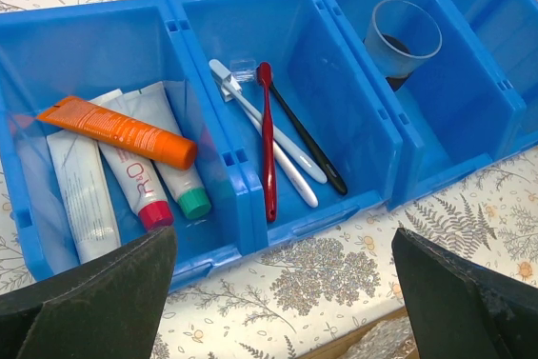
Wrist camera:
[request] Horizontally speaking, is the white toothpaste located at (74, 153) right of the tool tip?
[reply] No
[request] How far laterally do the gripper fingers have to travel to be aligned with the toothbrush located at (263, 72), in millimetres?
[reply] About 29 millimetres to the left, I think.
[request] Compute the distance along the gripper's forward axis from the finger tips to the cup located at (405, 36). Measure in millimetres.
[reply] Looks like 386 millimetres.
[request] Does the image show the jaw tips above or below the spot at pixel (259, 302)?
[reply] In the image, the jaw tips are above the spot at pixel (259, 302).
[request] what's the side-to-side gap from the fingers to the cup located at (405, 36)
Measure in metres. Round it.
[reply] Just about 0.15 metres to the right.
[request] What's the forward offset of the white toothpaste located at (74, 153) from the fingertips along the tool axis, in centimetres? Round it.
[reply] Still 17 centimetres.
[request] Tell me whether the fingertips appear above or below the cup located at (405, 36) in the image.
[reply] In the image, the fingertips are below the cup located at (405, 36).
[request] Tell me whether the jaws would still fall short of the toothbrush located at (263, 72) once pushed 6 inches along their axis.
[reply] Yes
